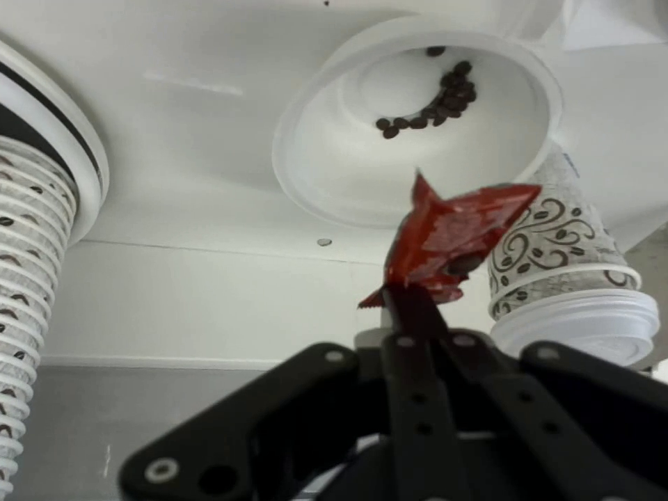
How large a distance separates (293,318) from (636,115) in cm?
30.4

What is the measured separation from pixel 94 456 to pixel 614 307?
367mm

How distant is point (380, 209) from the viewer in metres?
0.37

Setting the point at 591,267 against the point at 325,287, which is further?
the point at 325,287

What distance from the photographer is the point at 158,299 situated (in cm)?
43.0

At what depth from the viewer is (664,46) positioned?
296 mm

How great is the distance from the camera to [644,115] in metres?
0.34

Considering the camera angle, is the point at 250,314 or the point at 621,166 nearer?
the point at 621,166

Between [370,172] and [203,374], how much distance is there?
215 mm

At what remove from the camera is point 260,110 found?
32.0cm

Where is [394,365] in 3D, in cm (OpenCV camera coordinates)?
(1.3, 2.5, 11.2)

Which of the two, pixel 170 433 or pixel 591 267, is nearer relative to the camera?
pixel 170 433

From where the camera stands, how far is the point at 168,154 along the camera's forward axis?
1.146ft

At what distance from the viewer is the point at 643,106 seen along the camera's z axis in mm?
337

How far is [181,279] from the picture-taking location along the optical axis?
0.45 m

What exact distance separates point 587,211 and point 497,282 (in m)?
0.07

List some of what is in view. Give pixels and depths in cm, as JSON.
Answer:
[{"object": "red packet", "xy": [452, 233], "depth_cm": 14.9}]

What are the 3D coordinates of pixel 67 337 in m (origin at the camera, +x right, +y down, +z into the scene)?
(-0.211, 0.069, 0.396)
